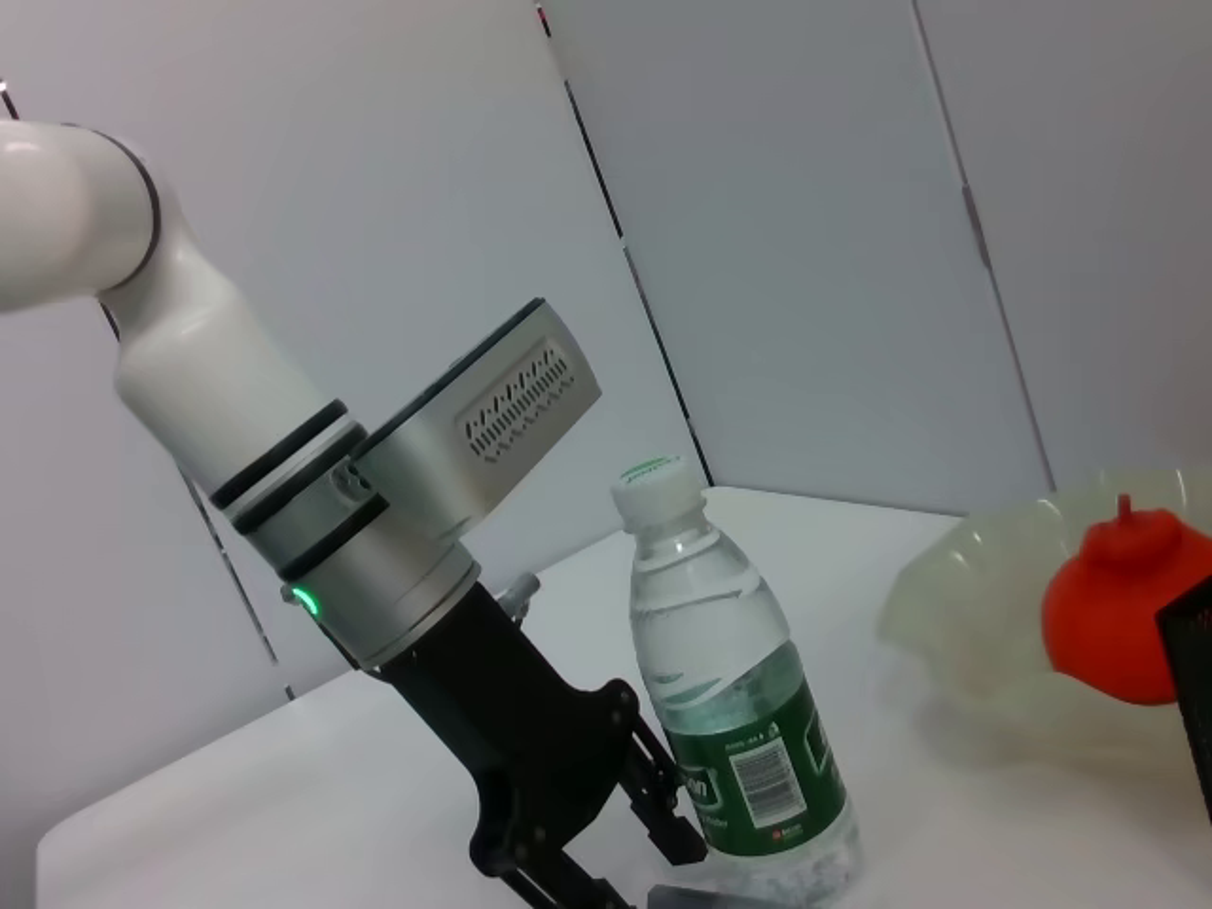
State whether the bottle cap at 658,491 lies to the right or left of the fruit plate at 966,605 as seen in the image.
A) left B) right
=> A
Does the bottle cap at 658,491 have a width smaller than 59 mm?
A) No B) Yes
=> B
